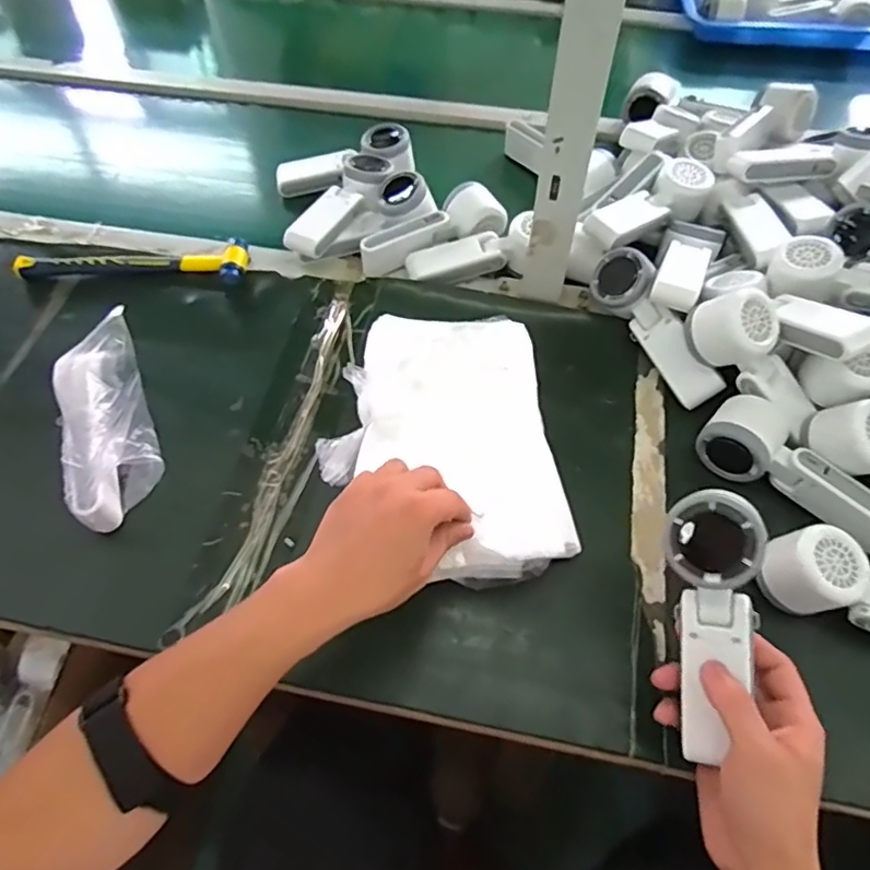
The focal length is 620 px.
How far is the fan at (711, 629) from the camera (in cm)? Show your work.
Edge pixels: (716, 489), (716, 766)
Actual size ~ 17.2 cm
Size in pixels = 766 - 489 = 277 px
Depth = focal length * actual size / size in pixels = 620 * 17.2 / 277 = 38.5 cm
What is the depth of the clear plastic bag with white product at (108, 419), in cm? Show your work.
Edge pixels: (122, 306), (98, 532)
Actual size ~ 19.6 cm
Size in pixels = sqrt((122 - 98)**2 + (532 - 306)**2) = 227 px
Depth = focal length * actual size / size in pixels = 620 * 19.6 / 227 = 53.5 cm
